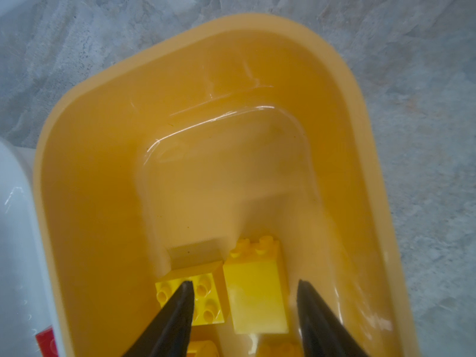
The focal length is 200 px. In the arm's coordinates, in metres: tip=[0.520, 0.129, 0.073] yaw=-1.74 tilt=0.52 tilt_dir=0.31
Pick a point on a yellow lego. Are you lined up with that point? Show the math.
Yellow lego: at (255, 272)
Spot straight below the gripper: (252, 273)
Gap right in the image ≈ 0.002 m
Gap up in the image ≈ 0.001 m
Image right, in the arm's axes = (cos(yaw), sin(yaw)) = (cos(-1.74), sin(-1.74)) = (-0.168, -0.986)
Image up, in the arm's axes = (-sin(yaw), cos(yaw)) = (0.986, -0.168)
Move = gap right × image right + gap up × image up = 0.002 × (-0.168, -0.986) + 0.001 × (0.986, -0.168) = (0.001, -0.002) m
New position = tip + move = (0.520, 0.129) + (0.001, -0.002) = (0.521, 0.127) m
Distance to move = √(0.001² + (-0.002)²) = 0.002 m
Lined up (within 0.02 m)? 0.002 < 0.02, so yes
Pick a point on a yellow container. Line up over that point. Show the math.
Yellow container: at (211, 144)
Spot straight below the gripper: (252, 273)
Gap right in the image ≈ -0.037 m
Gap up in the image ≈ 0.073 m
Image right, in the arm's axes = (cos(yaw), sin(yaw)) = (cos(-1.74), sin(-1.74)) = (-0.168, -0.986)
Image up, in the arm's axes = (-sin(yaw), cos(yaw)) = (0.986, -0.168)
Move = gap right × image right + gap up × image up = -0.037 × (-0.168, -0.986) + 0.073 × (0.986, -0.168) = (0.078, 0.024) m
New position = tip + move = (0.520, 0.129) + (0.078, 0.024) = (0.598, 0.153) m
Distance to move = √(0.078² + 0.024²) = 0.082 m
Already lined up (within 0.02 m)? 0.082 ≥ 0.02, so no
